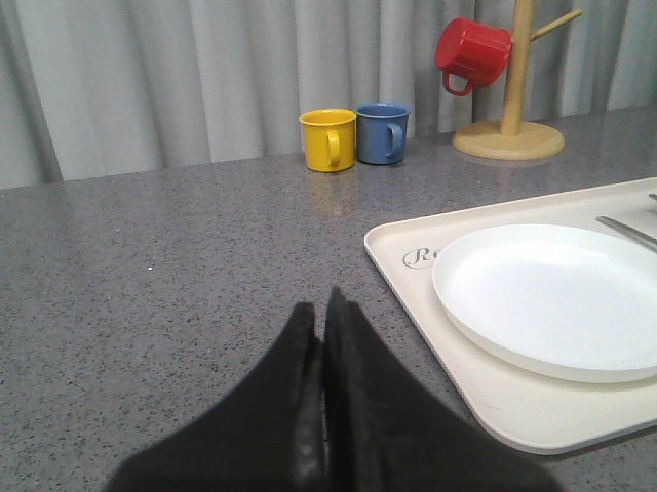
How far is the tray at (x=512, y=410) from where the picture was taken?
Looks like 296 millimetres.

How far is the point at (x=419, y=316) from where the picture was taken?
Looks like 380 millimetres.

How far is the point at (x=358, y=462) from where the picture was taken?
Looks like 70 millimetres.

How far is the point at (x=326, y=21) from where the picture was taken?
Looks like 681 millimetres.

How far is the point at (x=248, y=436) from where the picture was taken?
Looks like 65 millimetres.

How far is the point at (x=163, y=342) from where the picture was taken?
Looks like 371 millimetres.

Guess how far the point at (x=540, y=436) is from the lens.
280 millimetres from the camera.

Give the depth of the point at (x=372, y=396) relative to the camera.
Estimated at 77 millimetres.

